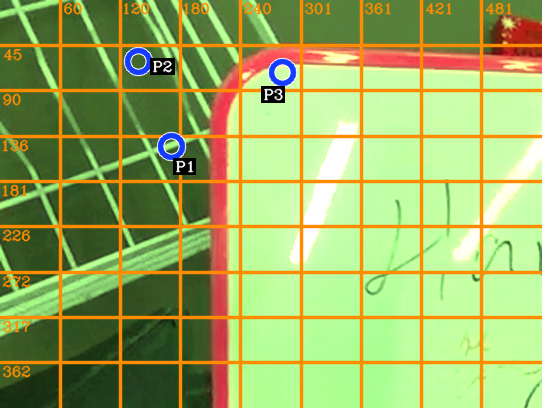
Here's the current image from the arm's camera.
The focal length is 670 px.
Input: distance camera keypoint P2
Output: Its depth is about 43.3 cm.
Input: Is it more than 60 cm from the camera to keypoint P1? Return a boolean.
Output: false
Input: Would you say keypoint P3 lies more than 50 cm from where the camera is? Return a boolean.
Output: false
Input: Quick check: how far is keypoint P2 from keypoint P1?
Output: approx 6.1 cm
